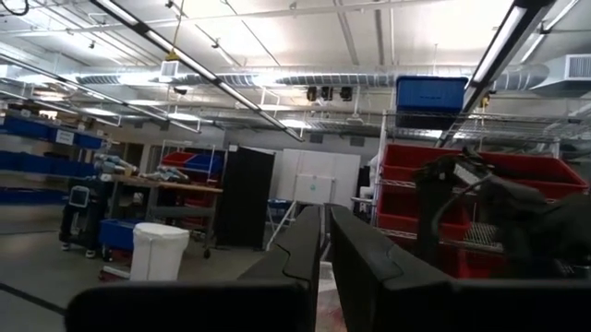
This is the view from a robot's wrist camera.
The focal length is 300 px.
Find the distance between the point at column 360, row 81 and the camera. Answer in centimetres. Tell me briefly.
The camera sees the point at column 360, row 81 at a depth of 462.5 cm.
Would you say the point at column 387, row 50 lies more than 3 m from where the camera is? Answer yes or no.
yes
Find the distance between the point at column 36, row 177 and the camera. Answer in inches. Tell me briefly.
The point at column 36, row 177 is at a depth of 197.6 in.
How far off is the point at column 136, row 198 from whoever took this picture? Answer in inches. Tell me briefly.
The point at column 136, row 198 has a depth from the camera of 152.5 in.
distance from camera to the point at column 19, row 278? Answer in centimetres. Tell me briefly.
The distance between the lens and the point at column 19, row 278 is 271.1 cm.
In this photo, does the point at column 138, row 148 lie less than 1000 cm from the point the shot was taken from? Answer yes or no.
yes
